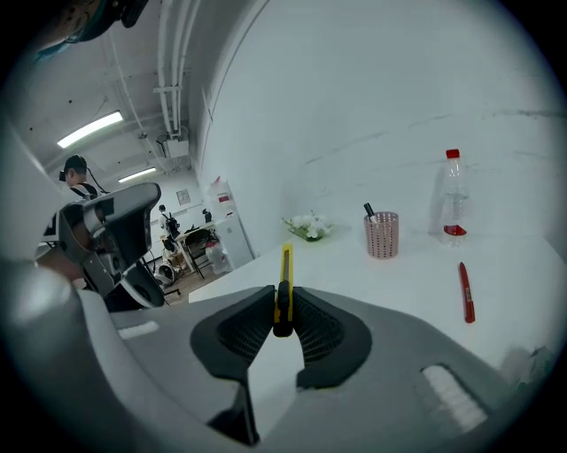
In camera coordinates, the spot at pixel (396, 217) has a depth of 257 millimeters.
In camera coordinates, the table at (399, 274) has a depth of 211 millimeters.
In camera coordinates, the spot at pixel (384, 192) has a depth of 351 millimeters.
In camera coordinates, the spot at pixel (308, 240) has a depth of 522 millimeters.
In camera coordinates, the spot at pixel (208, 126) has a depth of 1420 millimeters.
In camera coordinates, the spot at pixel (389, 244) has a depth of 257 millimeters.
